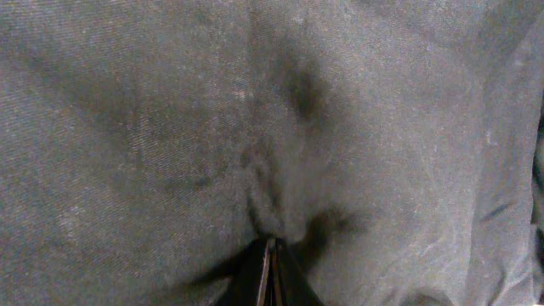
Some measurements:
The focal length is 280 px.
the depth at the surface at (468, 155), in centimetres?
Around 16.9 cm.
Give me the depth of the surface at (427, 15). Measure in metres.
It's roughly 0.129 m from the lens.
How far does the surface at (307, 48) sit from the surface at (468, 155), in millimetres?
It's about 136 mm.
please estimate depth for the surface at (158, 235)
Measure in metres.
Approximately 0.078 m.
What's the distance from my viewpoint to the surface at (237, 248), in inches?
3.6 in or so.
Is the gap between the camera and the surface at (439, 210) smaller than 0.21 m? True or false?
True
